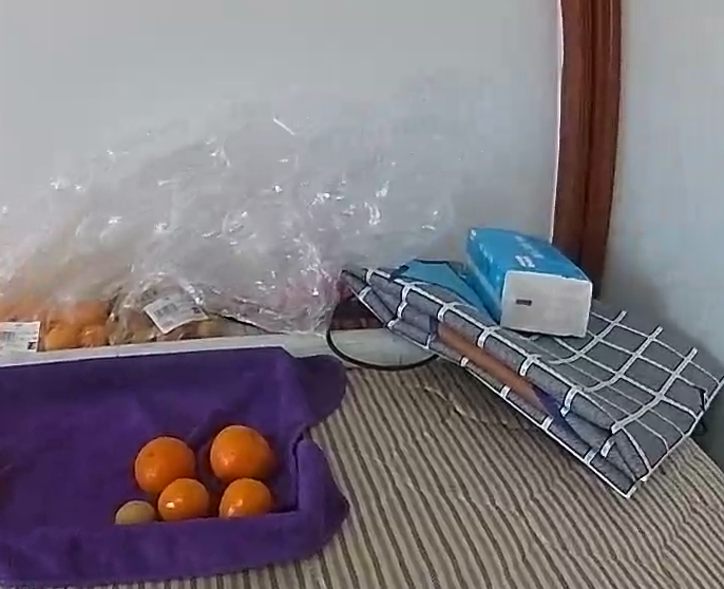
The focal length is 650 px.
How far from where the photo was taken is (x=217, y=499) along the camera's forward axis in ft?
1.309

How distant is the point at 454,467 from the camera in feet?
1.525

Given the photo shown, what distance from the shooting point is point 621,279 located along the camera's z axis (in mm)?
754

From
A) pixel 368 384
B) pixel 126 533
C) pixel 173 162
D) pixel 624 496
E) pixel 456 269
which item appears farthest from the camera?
pixel 456 269

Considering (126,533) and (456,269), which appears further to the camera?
(456,269)

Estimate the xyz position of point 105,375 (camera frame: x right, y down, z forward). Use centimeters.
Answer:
(-21.4, 6.4, 51.1)

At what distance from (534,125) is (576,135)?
0.053 metres

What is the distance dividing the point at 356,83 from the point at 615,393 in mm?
408

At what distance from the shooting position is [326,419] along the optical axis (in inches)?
20.11

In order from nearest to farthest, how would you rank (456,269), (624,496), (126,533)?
1. (126,533)
2. (624,496)
3. (456,269)

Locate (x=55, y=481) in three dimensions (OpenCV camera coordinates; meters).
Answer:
(-0.217, 0.130, 0.411)

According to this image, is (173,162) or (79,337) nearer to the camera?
(79,337)

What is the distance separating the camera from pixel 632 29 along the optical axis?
66.3 centimetres

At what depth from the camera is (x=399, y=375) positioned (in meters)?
0.580

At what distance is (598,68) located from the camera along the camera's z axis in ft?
2.320

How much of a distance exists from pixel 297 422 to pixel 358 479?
0.059 metres

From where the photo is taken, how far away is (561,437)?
47.2 centimetres

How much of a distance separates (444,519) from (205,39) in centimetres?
50.8

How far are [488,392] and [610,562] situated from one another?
0.682 ft

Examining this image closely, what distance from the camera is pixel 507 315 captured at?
0.580 metres

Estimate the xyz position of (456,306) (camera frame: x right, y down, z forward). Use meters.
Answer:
(0.079, 0.009, 0.541)

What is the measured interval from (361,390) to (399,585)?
217 millimetres

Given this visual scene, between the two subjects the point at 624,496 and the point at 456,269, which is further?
the point at 456,269
